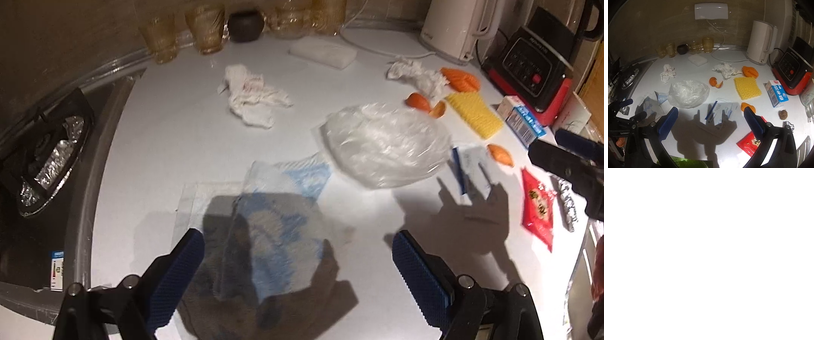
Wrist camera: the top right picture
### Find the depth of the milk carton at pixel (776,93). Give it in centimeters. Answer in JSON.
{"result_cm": 21.2}

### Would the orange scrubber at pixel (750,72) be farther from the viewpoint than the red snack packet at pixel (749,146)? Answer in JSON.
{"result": true}

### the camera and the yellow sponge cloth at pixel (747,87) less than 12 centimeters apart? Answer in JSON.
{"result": false}

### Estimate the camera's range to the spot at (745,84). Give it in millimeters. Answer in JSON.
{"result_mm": 279}

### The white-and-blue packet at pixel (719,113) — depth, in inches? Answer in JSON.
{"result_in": 8.8}

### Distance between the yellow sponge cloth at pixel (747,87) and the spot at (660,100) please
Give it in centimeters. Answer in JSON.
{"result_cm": 32.7}

